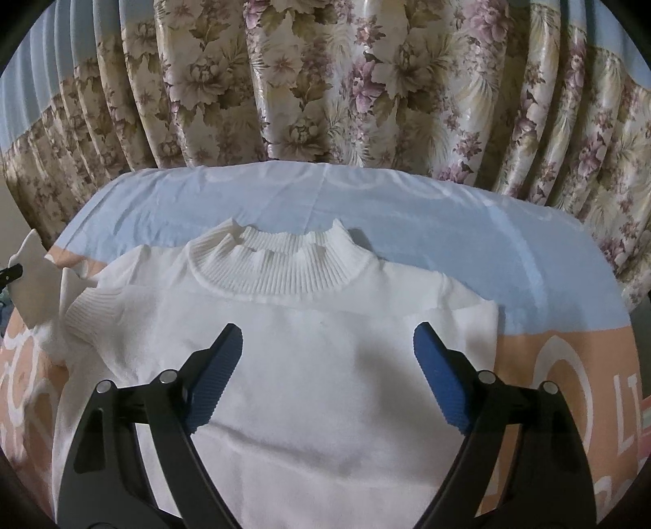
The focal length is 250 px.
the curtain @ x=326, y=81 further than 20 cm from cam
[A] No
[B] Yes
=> B
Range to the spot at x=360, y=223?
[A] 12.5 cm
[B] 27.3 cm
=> B
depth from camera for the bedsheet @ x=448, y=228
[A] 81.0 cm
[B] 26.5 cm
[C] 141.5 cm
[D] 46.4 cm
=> B
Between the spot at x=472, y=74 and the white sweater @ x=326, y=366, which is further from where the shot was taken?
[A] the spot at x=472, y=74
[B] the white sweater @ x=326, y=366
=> A
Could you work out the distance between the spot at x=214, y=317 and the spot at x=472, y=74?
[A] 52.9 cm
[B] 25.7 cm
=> A
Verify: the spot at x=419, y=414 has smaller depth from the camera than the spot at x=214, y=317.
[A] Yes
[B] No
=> A
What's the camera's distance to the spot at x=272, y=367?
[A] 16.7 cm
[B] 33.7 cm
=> A
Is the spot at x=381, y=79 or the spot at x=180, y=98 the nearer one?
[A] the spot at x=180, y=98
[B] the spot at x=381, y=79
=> B
